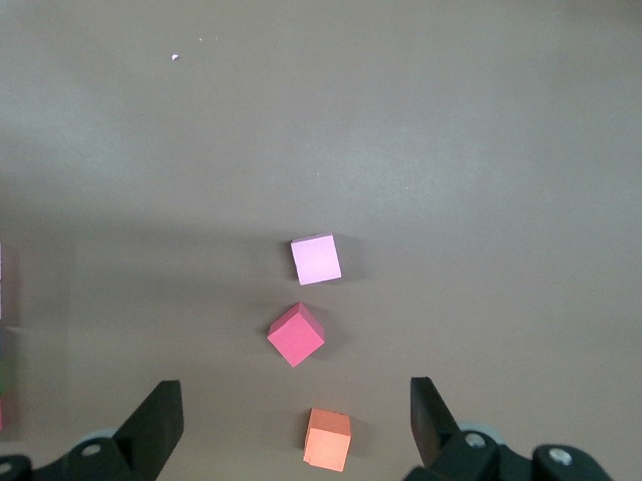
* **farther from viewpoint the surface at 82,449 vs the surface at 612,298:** the surface at 612,298
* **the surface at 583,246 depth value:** 59.5 cm
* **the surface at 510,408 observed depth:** 62.6 cm
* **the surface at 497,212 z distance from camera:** 59.0 cm
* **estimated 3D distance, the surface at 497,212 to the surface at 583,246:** 14.6 cm
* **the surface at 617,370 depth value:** 61.7 cm
